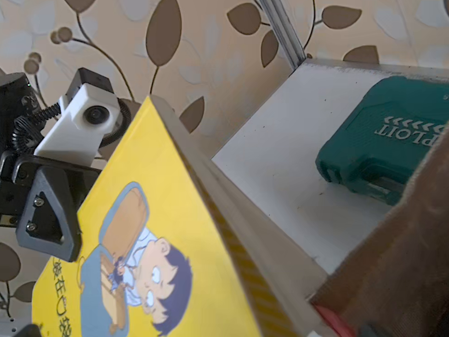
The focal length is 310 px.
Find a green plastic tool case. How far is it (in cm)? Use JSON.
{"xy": [371, 156], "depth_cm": 43.3}
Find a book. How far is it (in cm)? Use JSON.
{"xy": [169, 317], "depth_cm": 14.6}
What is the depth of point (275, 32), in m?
0.81
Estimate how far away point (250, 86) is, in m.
0.84
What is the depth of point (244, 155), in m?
0.70
